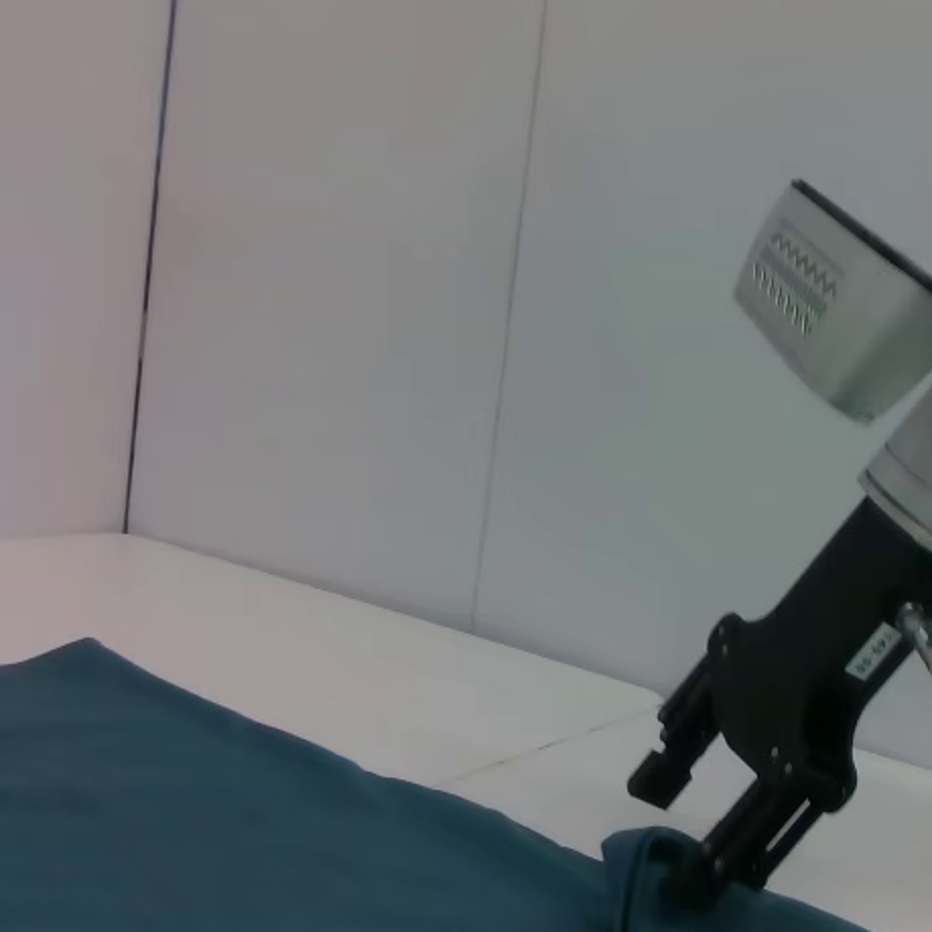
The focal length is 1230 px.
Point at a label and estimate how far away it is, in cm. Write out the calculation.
Position in the image: (886, 638)
Opposite edges: (853, 675), (894, 627)
Apparent size = √((894 − 853)² + (675 − 627)²) = 63 px
Actual size ≈ 2.4 cm
Distance = focal length × actual size / apparent size = 1230 × 2.4 / 63 = 46.9 cm
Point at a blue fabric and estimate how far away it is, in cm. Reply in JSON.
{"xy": [183, 837], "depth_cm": 53.8}
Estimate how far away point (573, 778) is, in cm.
69.0
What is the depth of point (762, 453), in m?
0.87
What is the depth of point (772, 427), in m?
0.86
